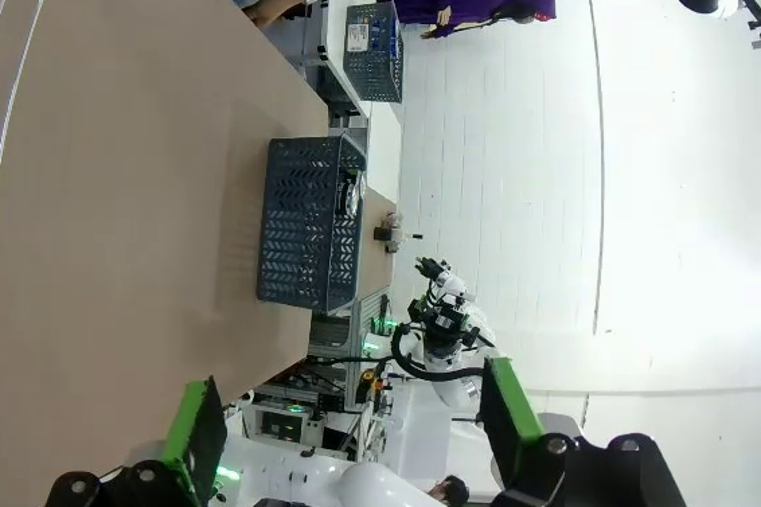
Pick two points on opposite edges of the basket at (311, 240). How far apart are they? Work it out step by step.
Physical size ≈ 27.4 cm
Edge pixels: (305, 307), (318, 139)
Apparent size = √((318 - 305)² + (307 - 139)²) = 169 px
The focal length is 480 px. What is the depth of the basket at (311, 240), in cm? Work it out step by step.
Distance = focal length × physical size / apparent size = 480 × 27.4 / 169 = 77.8 cm
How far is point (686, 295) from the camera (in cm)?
369.6
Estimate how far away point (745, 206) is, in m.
3.53
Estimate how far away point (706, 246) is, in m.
3.67
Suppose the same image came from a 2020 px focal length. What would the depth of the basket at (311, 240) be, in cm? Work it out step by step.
Distance = focal length × physical size / apparent size = 2020 × 27.4 / 169 = 327.5 cm
